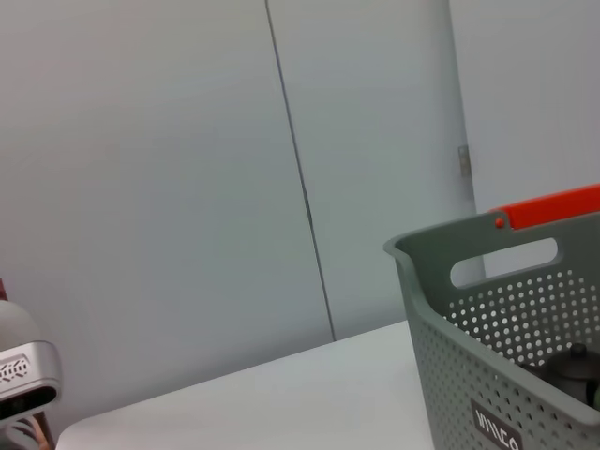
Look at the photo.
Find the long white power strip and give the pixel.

not found

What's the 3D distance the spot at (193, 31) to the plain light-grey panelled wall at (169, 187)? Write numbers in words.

twenty centimetres

